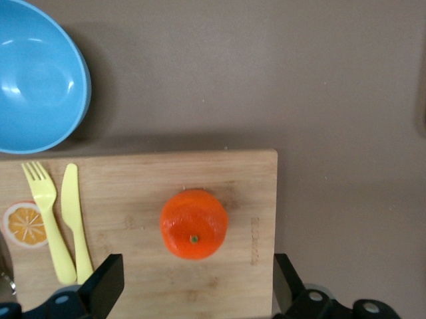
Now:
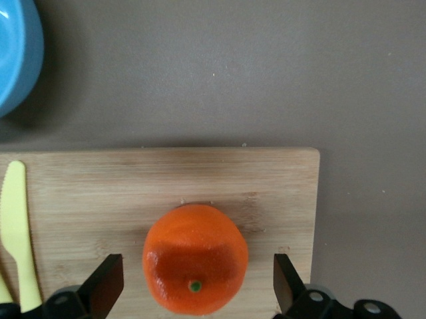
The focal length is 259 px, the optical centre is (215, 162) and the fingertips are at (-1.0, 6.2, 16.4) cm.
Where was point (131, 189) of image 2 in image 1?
[149, 180]
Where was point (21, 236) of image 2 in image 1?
[75, 214]
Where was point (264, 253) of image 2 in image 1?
[241, 222]
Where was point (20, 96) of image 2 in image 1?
[80, 122]
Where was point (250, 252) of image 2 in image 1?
[231, 221]
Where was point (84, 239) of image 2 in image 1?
[117, 215]
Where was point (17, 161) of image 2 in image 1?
[72, 163]
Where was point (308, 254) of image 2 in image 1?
[272, 223]
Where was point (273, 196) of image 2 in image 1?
[246, 183]
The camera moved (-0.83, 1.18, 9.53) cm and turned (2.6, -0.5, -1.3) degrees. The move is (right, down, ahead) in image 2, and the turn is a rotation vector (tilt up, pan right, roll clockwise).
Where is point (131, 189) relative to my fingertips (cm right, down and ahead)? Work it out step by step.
Match in image 1: (149, 180)
Lens distortion: small
Without the rotation = (149, 180) rotated by (-2.6, 0.5, 1.3) degrees = (151, 190)
Parallax in x = 151 - 131 = 20 px
Pixels from centre = 151 - 215 = -64 px
Depth = (focal length × move right - pixels from centre × move ahead) / parallax = (259 × (-0.83) - (-64) × 9.53) / 20 = (-214.97 - (-609.92)) / 20 = 394.95 / 20 = 19.7 cm
Right of the camera = (x - centre x) × depth / focal length = (131 - 215) × 19.7 / 259 = -6.4 cm
Down from the camera = (y - centre y) × depth / focal length = (189 - 162) × 19.7 / 259 = 2.1 cm
From the fingertips = (right, down, depth) - fingertips = (-6.4, 2.1, 19.7) - (-1.0, 6.2, 16.4) = (-5.4, -4.1, 3.3) cm
Would closing now pinch that exact spot? no
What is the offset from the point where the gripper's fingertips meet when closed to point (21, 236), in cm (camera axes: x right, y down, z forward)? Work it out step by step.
Match in image 1: (75, 214)
Lens distortion: small
Without the rotation = (75, 214) rotated by (-2.6, 0.5, 1.3) degrees = (75, 223)
Parallax in x = 75 - 21 = 54 px
Pixels from centre = 75 - 215 = -140 px
Depth = (focal length × move right - pixels from centre × move ahead) / parallax = (259 × (-0.83) - (-140) × 9.53) / 54 = (-214.97 - (-1334.2)) / 54 = 1119.23 / 54 = 20.7 cm
Right of the camera ≈ -15.7 cm
Down from the camera ≈ 6.0 cm
From the fingertips = (right, down, depth) - fingertips = (-15.7, 6.0, 20.7) - (-1.0, 6.2, 16.4) = (-14.7, -0.2, 4.3) cm
Would closing now pinch that exact spot? no
